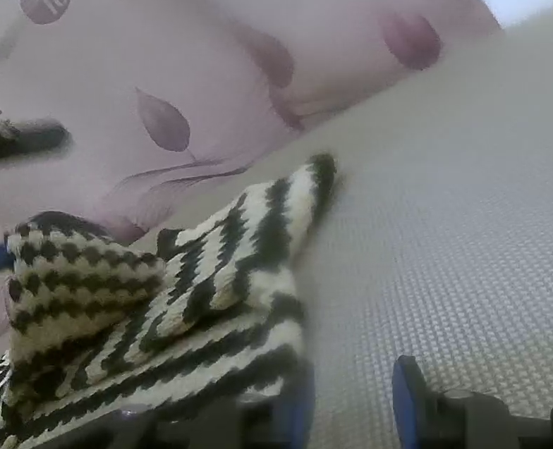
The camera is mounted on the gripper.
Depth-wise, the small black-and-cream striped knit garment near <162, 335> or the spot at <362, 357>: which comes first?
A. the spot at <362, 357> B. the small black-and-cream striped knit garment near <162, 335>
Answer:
A.
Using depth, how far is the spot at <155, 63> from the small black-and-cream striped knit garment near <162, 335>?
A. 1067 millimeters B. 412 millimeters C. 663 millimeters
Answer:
B.
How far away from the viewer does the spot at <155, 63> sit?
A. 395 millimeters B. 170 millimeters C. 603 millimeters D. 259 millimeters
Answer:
C.
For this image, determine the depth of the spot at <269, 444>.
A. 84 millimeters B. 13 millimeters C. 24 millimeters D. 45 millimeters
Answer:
A.
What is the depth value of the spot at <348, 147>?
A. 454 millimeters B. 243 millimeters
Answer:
A.
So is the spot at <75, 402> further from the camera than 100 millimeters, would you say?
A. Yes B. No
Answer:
A.
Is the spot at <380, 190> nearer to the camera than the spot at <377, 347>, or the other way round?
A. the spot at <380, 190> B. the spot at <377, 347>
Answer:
B.
